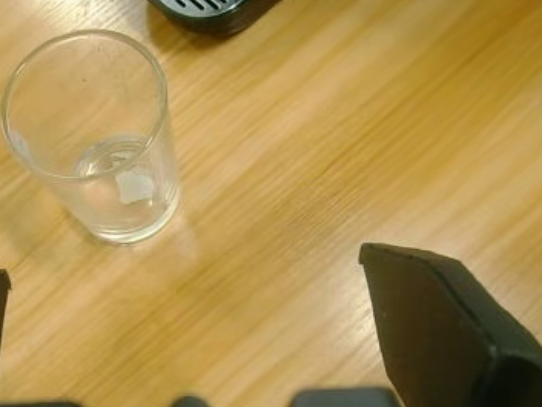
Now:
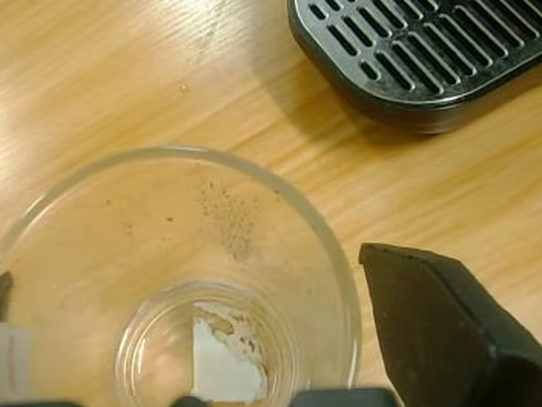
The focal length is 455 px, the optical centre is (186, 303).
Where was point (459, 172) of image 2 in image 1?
[246, 55]
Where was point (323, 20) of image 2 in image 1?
out of view
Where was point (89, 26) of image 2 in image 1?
[7, 4]
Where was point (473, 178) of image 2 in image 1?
[254, 57]
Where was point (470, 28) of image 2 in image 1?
out of view
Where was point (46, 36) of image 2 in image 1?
out of view
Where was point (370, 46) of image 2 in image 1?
out of view
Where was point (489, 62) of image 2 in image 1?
out of view
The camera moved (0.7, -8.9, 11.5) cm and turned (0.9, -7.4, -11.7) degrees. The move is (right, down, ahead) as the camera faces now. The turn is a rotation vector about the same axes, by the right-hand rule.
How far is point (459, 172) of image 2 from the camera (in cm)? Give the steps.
Match in image 1: (246, 55)
Lens distortion: small
Without the rotation = (246, 55) rotated by (-0.9, 7.4, 11.7) degrees = (356, 80)
Shift in x = 356 - 459 = -103 px
Pixels from centre = 356 - 186 = 170 px
Depth = (focal length × move right - pixels from centre × move ahead) / shift = (455 × 0.7 - 170 × 11.5) / (-103) = (318.5 - 1955) / (-103) = -1636.5 / (-103) = 15.9 cm
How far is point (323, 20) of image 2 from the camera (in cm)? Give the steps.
Match in image 1: out of view, so can't triangulate
Estimated depth ≈ 15.8 cm
